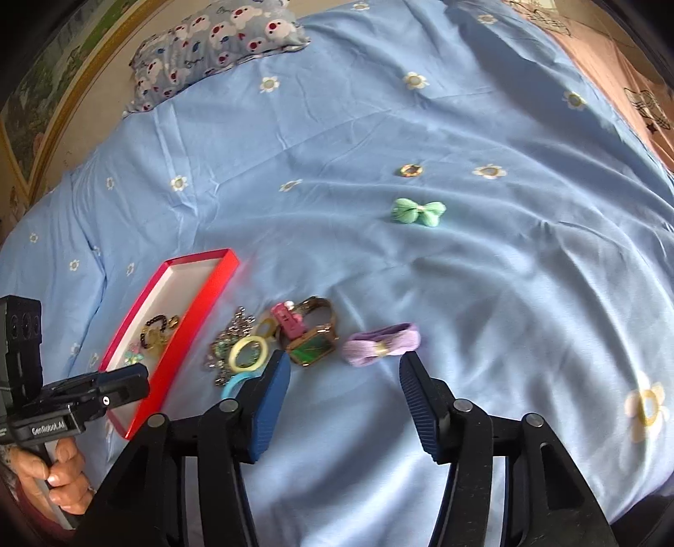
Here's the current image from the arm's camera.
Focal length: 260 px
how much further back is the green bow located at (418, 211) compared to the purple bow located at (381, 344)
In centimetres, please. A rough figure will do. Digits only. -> 7
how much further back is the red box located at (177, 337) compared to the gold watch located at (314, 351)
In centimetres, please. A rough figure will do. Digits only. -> 6
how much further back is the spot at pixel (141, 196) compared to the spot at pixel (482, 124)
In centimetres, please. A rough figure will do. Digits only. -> 19
